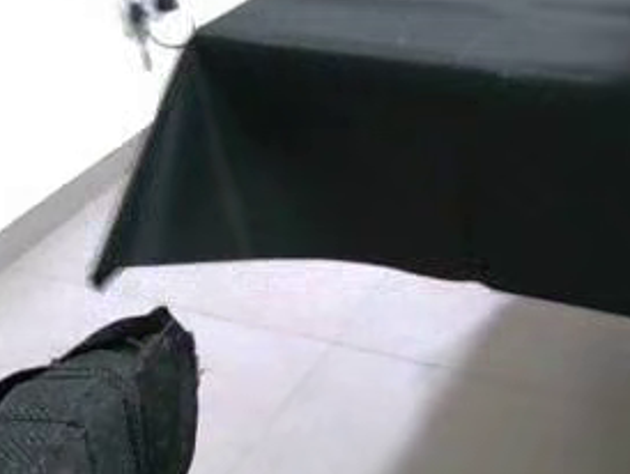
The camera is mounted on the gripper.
the spot at (x=178, y=185) ↔ the spot at (x=447, y=40) distance (inches):
5.7
the spot at (x=513, y=182) ↔ the spot at (x=166, y=134) distance (inches):
6.5
the spot at (x=329, y=17) ↔ the spot at (x=585, y=77) distance (inches):
5.3
the spot at (x=513, y=182) z distance from camera (inches):
13.9
